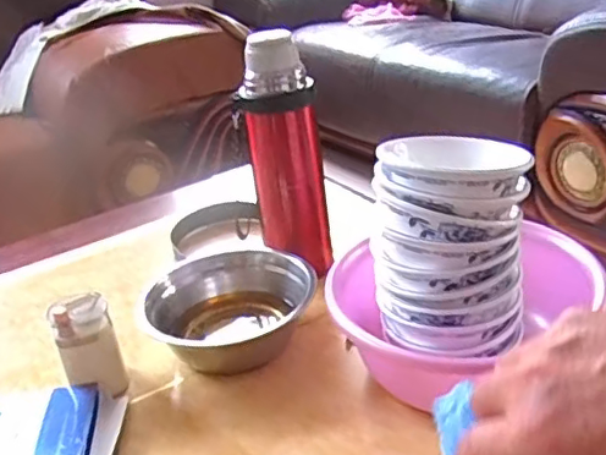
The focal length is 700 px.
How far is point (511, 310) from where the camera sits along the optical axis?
0.549 m

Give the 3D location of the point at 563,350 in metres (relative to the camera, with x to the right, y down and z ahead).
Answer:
(0.115, 0.054, 0.307)

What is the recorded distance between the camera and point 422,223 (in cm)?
49.6

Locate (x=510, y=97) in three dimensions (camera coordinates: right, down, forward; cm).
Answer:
(51.5, -32.3, 173.4)

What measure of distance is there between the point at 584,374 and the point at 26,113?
1973 millimetres

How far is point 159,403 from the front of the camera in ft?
2.017

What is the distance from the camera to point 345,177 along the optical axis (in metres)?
2.658

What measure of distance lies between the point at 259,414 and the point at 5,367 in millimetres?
291

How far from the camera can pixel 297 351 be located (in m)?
0.664

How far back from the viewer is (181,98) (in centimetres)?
186.5

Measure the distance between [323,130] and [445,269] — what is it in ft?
7.139

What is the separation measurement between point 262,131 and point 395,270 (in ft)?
0.780

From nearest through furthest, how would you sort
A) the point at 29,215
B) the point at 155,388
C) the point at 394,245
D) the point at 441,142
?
the point at 394,245
the point at 441,142
the point at 155,388
the point at 29,215

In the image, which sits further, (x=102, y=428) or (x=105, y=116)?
(x=105, y=116)

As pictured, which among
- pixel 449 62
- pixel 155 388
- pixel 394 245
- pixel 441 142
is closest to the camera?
pixel 394 245

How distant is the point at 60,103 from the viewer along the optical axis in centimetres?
174.5

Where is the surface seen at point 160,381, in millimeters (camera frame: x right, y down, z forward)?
(-133, 143, 647)

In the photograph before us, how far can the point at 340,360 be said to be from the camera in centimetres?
63.1

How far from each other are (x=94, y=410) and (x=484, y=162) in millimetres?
385

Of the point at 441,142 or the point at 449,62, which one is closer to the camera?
the point at 441,142

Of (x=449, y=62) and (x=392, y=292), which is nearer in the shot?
(x=392, y=292)

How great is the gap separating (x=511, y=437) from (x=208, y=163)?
1.755m

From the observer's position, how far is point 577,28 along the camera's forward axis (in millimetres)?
1449
